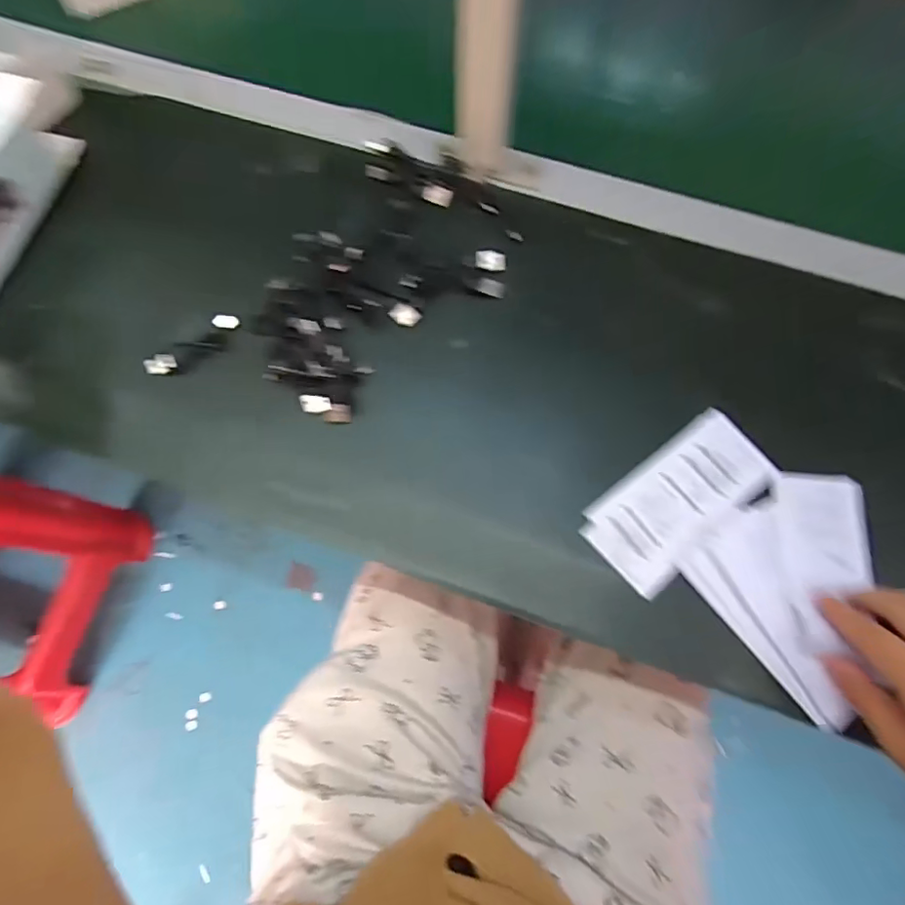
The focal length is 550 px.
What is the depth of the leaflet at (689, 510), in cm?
35.8
